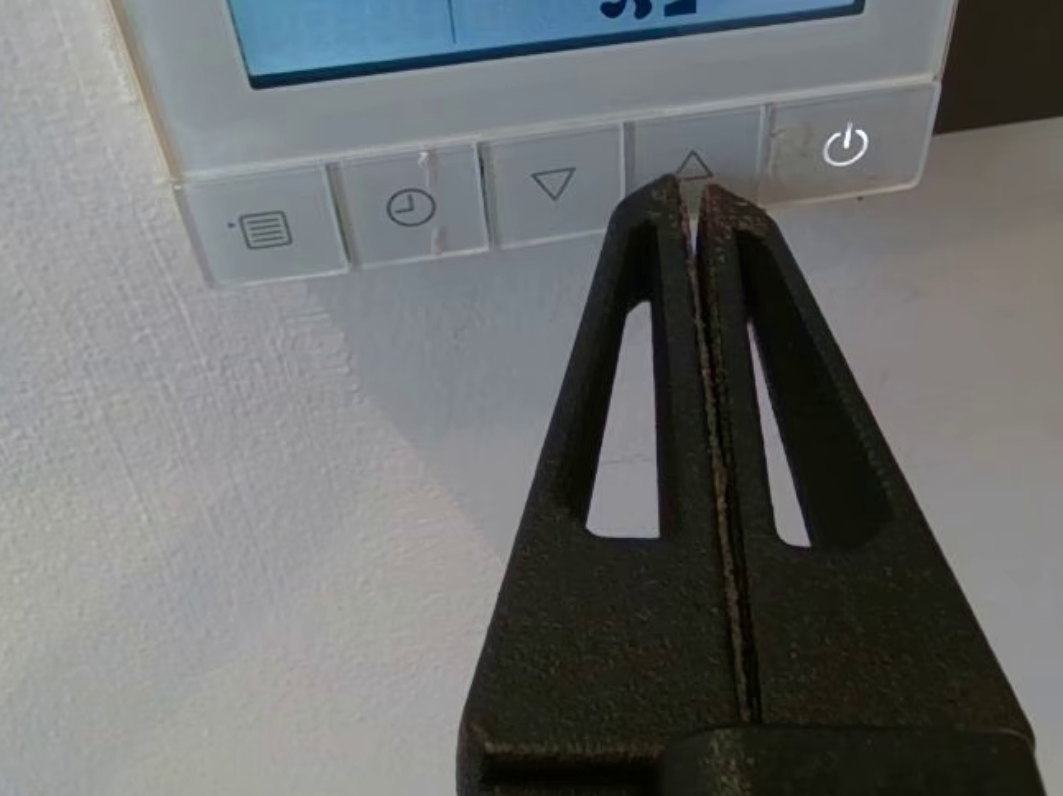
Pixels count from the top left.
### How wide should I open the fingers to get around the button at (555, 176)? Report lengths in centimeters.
1.5 cm

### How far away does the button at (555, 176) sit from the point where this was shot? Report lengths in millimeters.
121 mm

